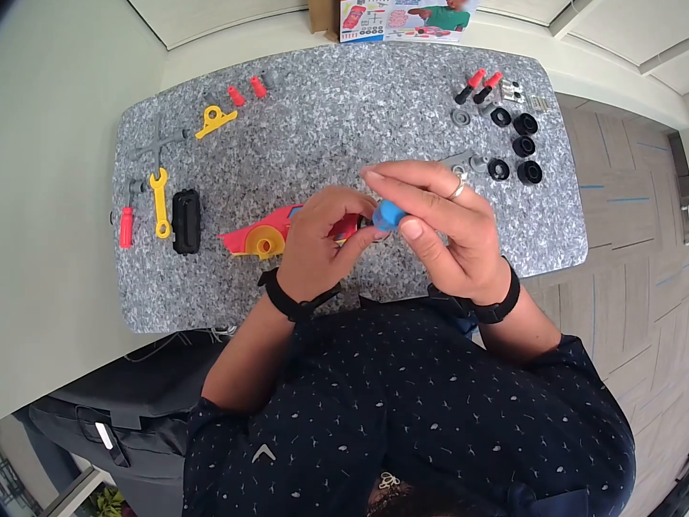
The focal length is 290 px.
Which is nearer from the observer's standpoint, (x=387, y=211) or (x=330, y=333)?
(x=387, y=211)

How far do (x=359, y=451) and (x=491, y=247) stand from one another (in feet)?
0.635

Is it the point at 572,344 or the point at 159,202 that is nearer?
the point at 572,344

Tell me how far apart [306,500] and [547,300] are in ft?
4.559

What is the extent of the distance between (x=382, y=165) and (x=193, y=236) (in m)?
0.381

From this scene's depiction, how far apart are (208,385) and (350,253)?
27.4cm

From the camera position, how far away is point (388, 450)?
192 mm

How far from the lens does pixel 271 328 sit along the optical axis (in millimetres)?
336

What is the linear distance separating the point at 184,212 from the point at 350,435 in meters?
0.449

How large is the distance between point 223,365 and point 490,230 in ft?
1.144

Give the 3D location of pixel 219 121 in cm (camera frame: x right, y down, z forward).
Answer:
(-23.6, -24.9, 45.8)

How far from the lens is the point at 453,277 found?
0.220 metres

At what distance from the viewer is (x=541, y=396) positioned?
0.678 ft

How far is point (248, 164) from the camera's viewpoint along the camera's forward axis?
18.43 inches

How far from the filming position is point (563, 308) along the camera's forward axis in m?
1.130

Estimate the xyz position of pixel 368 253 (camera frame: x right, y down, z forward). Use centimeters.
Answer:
(3.8, -0.8, 46.9)

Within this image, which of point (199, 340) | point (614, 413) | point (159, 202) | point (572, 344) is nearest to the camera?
point (614, 413)

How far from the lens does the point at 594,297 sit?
1115mm

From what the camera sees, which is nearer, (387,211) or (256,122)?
(387,211)

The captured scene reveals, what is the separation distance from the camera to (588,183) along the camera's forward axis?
1.089 m

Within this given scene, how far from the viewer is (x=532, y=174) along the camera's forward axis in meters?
0.443

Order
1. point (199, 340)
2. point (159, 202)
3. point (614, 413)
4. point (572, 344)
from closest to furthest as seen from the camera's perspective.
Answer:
point (614, 413)
point (572, 344)
point (159, 202)
point (199, 340)

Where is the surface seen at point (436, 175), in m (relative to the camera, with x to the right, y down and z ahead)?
(0.068, -0.063, 0.206)
